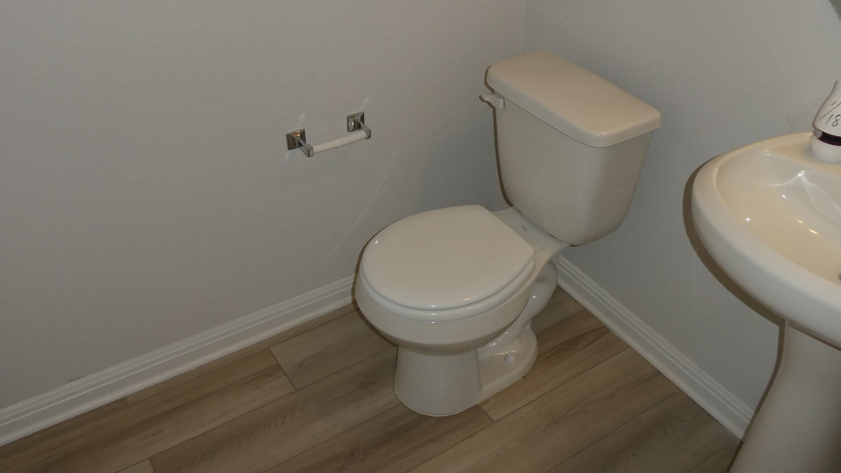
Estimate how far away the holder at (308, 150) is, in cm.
193.3
